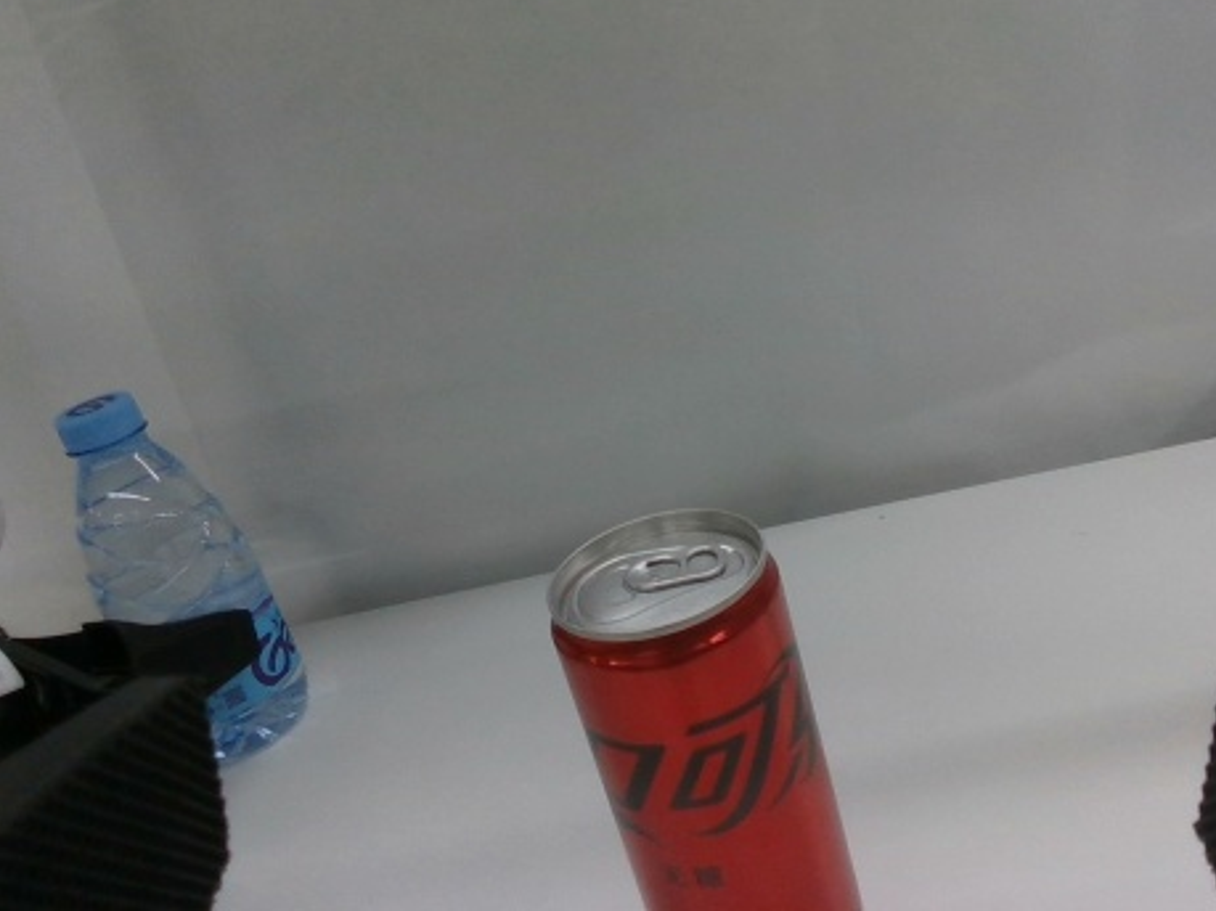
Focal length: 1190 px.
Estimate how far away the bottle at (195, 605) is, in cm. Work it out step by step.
True span ≈ 17.0 cm
Edges: (58, 416), (287, 731)
Span in pixels = √((287 - 58)² + (731 - 416)²) = 389 px
Distance = focal length × true span / span in pixels = 1190 × 17.0 / 389 = 52.0 cm
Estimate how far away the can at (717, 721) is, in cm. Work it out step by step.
True span ≈ 5.1 cm
Edges: (595, 752), (808, 698)
Span in pixels = √((808 - 595)² + (752 - 698)²) = 220 px
Distance = focal length × true span / span in pixels = 1190 × 5.1 / 220 = 27.6 cm
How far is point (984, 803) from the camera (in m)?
0.40
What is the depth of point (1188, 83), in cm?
55.9
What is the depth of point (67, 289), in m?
0.57
